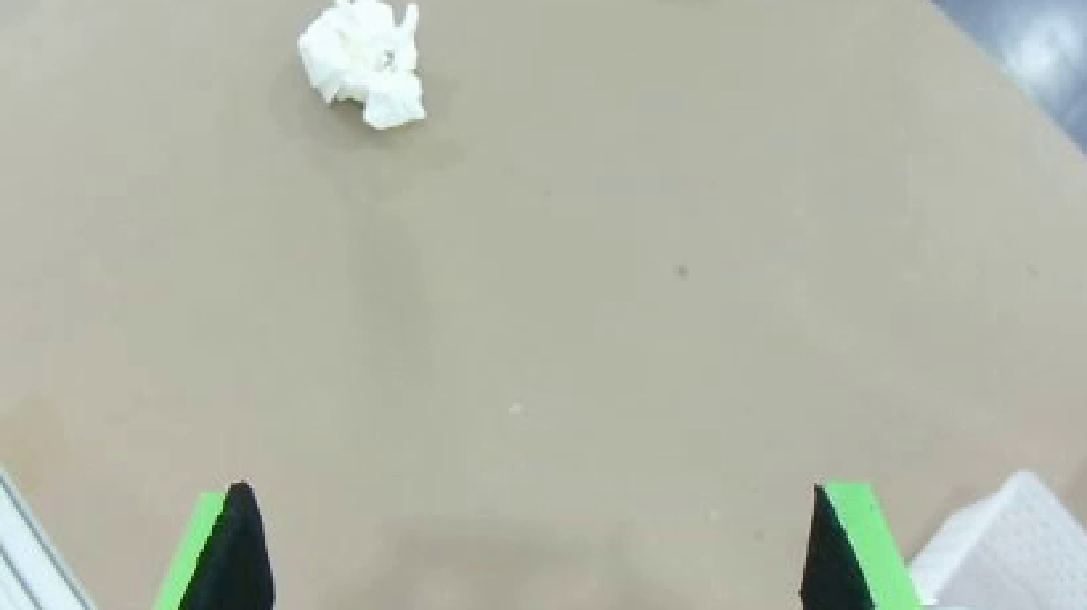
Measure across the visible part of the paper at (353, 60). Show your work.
Physical span ≈ 6.3 cm
Edge pixels: (304, 63), (418, 57)
Span in the image = √((418 - 304)² + (63 - 57)²) = 114 px
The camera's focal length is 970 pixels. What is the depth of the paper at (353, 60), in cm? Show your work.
Depth = focal length × physical span / span in the image = 970 × 6.3 / 114 = 53.6 cm
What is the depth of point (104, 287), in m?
0.480
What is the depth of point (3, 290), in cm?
47.5
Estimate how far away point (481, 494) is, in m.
0.458
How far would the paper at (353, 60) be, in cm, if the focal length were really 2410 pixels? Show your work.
Depth = focal length × physical span / span in the image = 2410 × 6.3 / 114 = 133.2 cm
